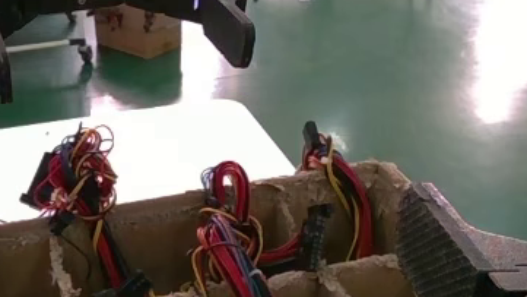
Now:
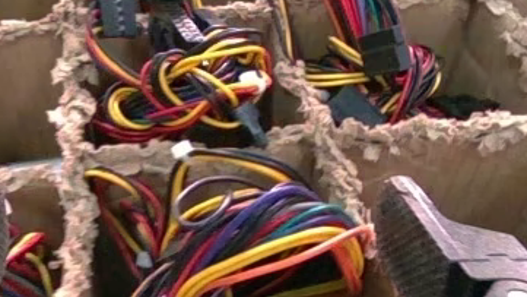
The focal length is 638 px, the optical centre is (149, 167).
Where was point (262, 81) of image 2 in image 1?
out of view
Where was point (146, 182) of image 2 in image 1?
out of view
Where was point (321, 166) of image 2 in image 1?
out of view
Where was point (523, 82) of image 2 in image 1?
out of view
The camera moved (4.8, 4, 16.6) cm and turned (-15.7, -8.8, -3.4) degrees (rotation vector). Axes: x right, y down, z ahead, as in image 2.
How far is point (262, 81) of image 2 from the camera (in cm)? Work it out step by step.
Same point in image 1: out of view, so can't triangulate
Depth ≈ 21.6 cm
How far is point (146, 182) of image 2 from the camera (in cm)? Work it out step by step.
Same point in image 1: out of view, so can't triangulate
Depth ≈ 22.4 cm
